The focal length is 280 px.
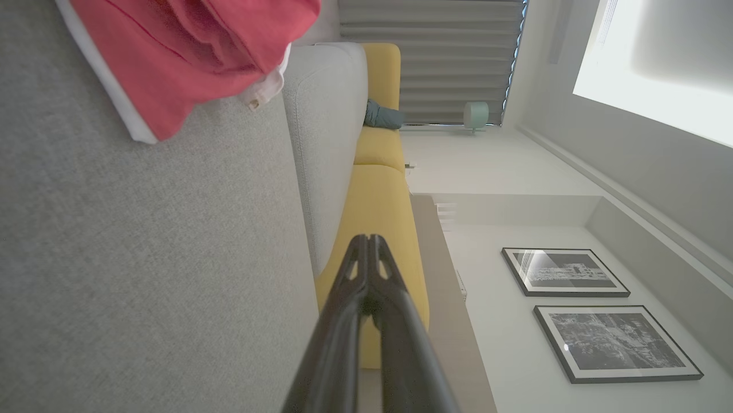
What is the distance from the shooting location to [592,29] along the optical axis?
2366 millimetres

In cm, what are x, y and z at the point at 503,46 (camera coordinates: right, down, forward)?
(163.9, -206.4, 326.9)

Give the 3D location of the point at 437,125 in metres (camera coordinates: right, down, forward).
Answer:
(0.957, -1.265, 3.769)

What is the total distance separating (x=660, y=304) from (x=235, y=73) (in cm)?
229.6

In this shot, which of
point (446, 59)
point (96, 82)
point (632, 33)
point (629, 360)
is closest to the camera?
point (96, 82)

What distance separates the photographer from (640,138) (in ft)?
6.599

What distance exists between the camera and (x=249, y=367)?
26.3 cm

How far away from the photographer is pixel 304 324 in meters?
0.440

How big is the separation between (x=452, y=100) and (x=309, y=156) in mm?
3542

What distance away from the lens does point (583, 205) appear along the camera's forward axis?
212.9 cm

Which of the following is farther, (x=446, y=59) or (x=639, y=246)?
(x=446, y=59)

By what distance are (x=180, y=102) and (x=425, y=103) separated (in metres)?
3.909

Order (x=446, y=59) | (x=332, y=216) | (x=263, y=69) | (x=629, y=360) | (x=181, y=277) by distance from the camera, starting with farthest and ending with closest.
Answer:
(x=446, y=59) > (x=629, y=360) > (x=332, y=216) > (x=181, y=277) > (x=263, y=69)

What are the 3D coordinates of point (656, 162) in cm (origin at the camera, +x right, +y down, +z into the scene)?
(204.4, -40.1, 187.3)

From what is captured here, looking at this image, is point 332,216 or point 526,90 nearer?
point 332,216

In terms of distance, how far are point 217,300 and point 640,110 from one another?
9.678ft

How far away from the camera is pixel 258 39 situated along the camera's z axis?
139 mm

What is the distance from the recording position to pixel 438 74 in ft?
11.368

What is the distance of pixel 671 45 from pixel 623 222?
1.267m

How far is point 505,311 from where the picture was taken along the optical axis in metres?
1.515

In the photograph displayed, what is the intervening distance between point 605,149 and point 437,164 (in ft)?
4.677

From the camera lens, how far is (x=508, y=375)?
1214 mm
